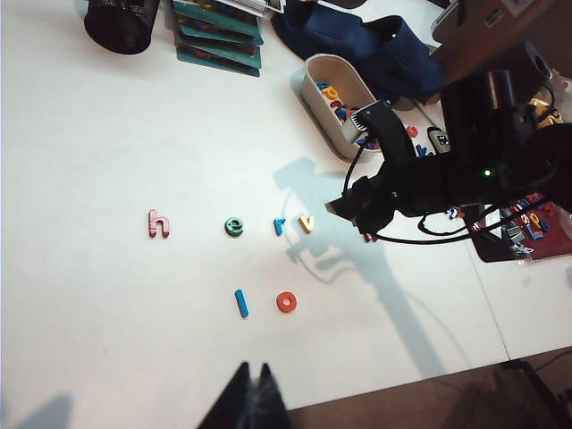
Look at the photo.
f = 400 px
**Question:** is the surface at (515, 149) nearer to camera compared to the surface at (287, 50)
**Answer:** yes

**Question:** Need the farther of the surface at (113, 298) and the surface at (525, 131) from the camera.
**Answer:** Measured from the camera, the farther of the surface at (113, 298) and the surface at (525, 131) is the surface at (113, 298).

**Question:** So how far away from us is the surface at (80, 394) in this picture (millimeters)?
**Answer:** The depth of the surface at (80, 394) is 357 millimeters.

